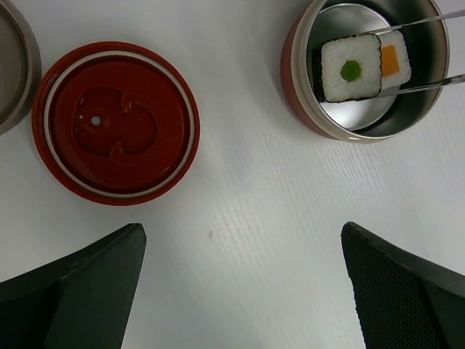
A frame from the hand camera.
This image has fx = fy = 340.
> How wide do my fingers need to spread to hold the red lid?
roughly 11.8 centimeters
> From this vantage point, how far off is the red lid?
roughly 26.0 centimeters
